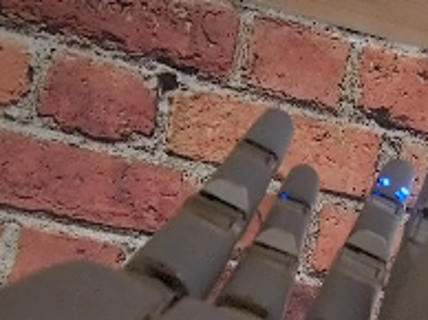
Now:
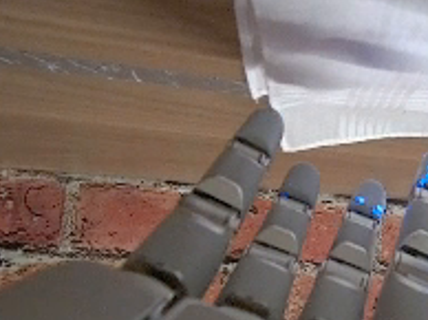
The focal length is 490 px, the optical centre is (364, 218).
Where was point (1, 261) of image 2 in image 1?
[177, 83]
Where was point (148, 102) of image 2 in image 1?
out of view
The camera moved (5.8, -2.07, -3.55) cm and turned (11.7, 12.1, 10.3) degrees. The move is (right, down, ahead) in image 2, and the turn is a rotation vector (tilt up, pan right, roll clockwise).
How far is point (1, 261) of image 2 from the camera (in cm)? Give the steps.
Same point in image 1: (177, 83)
Lens distortion: small, but non-square pixels can throw off triangulation
Depth by eye ~ 42.2 cm
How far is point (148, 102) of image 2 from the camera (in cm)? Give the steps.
Same point in image 1: out of view, so can't triangulate
Depth by eye ~ 26.3 cm
